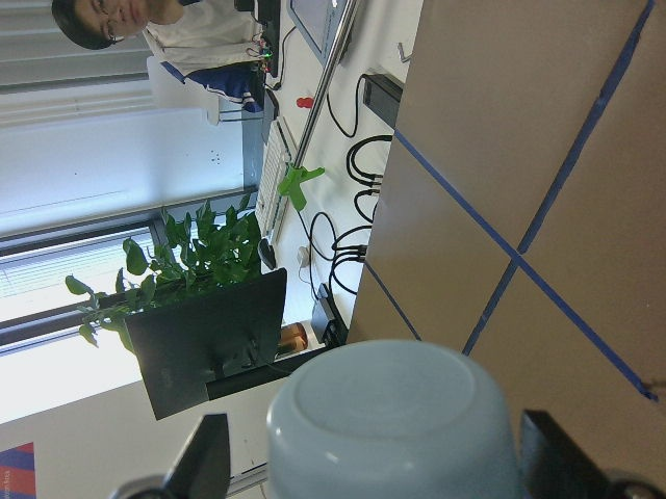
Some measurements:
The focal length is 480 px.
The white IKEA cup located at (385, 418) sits 58 mm from the gripper's fingertips.
